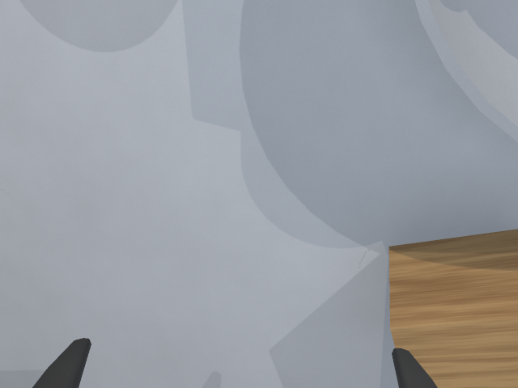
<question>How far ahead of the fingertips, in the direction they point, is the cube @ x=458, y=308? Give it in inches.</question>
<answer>1.0 in</answer>
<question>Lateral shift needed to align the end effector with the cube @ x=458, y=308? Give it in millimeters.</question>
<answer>right by 72 mm</answer>
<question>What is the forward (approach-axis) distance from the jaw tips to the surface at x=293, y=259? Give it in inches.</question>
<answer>3.0 in</answer>
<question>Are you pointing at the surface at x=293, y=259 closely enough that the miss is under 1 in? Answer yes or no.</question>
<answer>no</answer>
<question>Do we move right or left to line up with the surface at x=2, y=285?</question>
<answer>left</answer>
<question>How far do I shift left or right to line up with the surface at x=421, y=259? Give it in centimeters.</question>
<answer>right by 6.9 cm</answer>
